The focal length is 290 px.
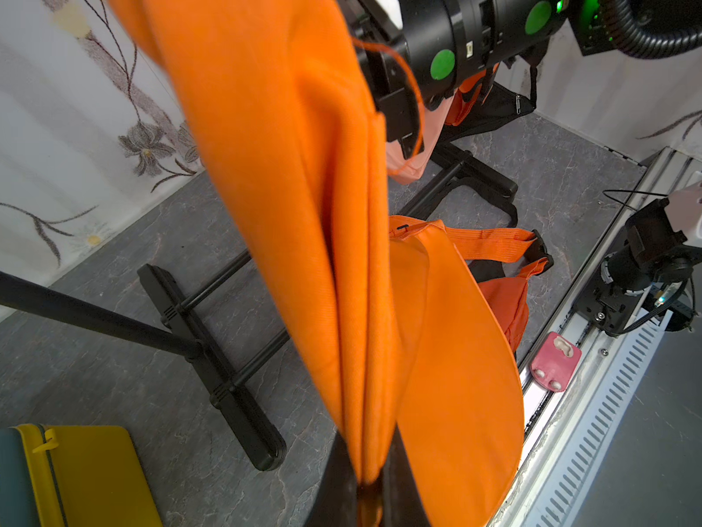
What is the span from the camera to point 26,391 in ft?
1.635

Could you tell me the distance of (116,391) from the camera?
480mm

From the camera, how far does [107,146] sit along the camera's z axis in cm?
57.2

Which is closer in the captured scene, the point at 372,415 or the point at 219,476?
the point at 372,415

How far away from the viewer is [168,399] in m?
0.464

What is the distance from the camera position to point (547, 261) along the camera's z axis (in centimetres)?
45.3

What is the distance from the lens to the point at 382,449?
2.76 inches

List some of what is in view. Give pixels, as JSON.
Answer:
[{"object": "cloth", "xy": [287, 182]}]

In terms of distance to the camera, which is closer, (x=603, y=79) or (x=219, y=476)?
(x=219, y=476)

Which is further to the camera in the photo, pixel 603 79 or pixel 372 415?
pixel 603 79

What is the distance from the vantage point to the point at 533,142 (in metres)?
0.591

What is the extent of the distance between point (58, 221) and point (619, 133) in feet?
3.752

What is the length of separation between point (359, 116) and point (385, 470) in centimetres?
7.6

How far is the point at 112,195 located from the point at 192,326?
1.125 ft

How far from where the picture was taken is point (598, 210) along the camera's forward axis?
1.684 feet

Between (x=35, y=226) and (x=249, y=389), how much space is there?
19.13 inches

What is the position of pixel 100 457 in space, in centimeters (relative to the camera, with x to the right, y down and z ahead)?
(-30.2, 22.0, 37.9)

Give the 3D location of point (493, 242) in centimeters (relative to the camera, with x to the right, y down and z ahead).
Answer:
(24.3, -3.4, 48.6)
